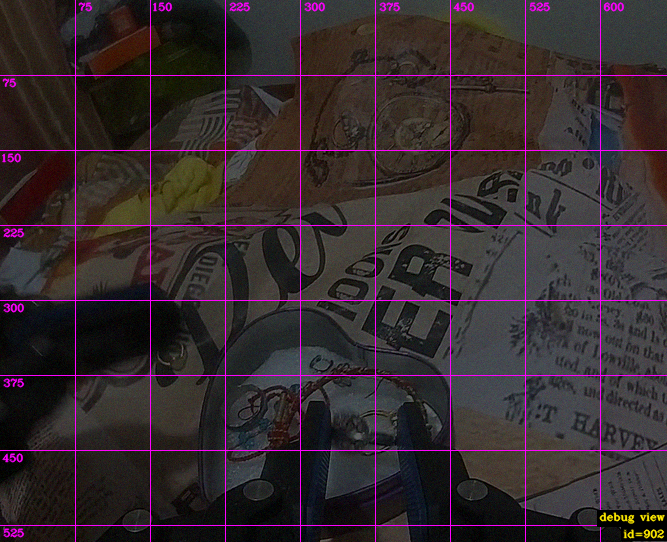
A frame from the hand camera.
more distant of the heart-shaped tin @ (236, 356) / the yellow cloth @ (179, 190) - The yellow cloth
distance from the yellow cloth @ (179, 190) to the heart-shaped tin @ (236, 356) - 0.43m
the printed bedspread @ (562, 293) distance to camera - 0.19m
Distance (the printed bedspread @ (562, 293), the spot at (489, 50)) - 0.53m
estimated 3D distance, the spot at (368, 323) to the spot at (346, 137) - 0.34m
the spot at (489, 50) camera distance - 0.54m
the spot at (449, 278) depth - 0.21m
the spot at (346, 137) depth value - 0.48m
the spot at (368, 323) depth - 0.21m
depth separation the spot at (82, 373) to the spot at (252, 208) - 0.39m
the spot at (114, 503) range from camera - 0.14m
